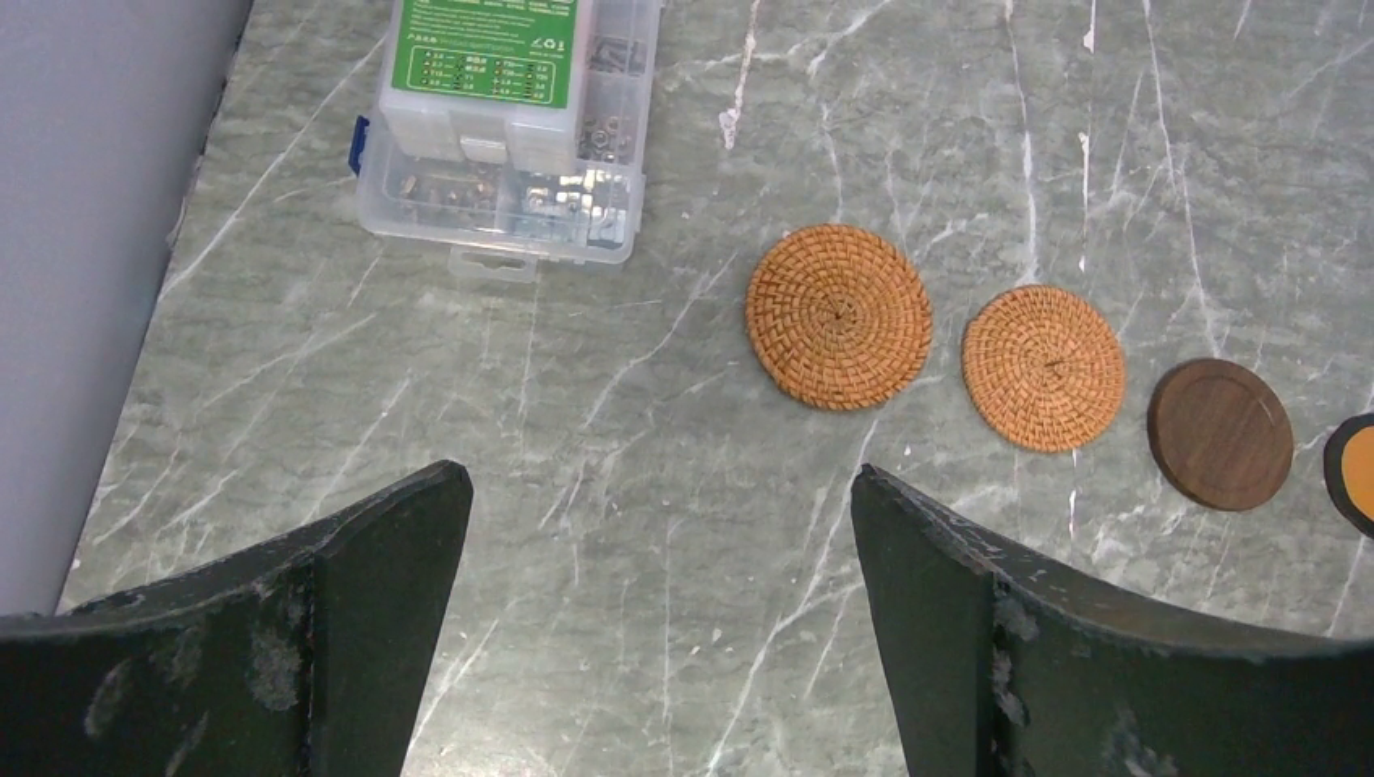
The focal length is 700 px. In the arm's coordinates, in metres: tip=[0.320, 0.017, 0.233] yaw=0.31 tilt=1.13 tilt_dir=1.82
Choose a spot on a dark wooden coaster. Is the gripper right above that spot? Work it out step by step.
Dark wooden coaster: at (1219, 416)
Where the gripper would land: (615, 523)
Offset right in the image ≈ 0.352 m
Offset up in the image ≈ 0.068 m
Image right, in the arm's axes = (cos(yaw), sin(yaw)) = (cos(0.31), sin(0.31)) = (0.952, 0.305)
Image up, in the arm's axes = (-sin(yaw), cos(yaw)) = (-0.305, 0.952)
Move = offset right × image right + offset up × image up = 0.352 × (0.952, 0.305) + 0.068 × (-0.305, 0.952) = (0.314, 0.172) m
New position = tip + move = (0.320, 0.017) + (0.314, 0.172) = (0.634, 0.189) m
Distance to move = √(0.314² + 0.172²) = 0.358 m
Lined up (within 0.02 m)? 0.358 ≥ 0.02, so no
